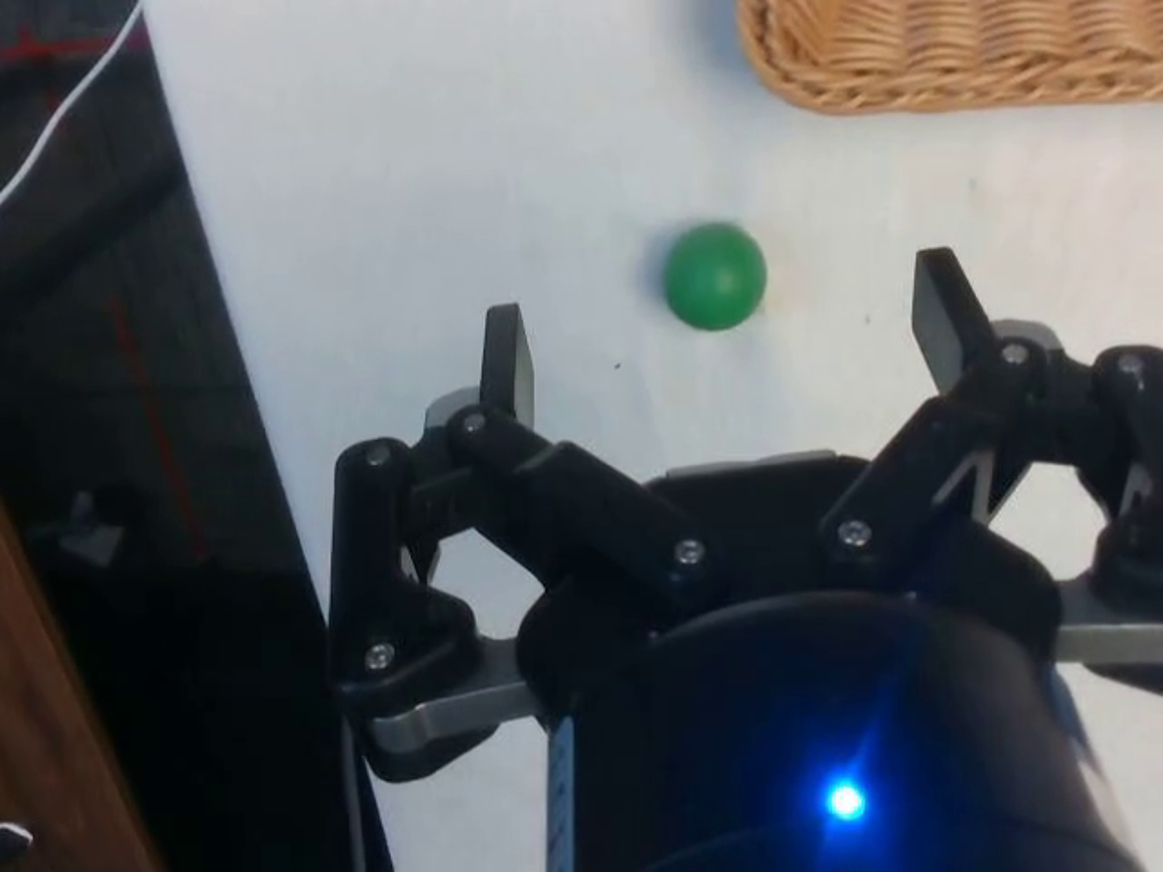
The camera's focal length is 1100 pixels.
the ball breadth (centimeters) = 4.2
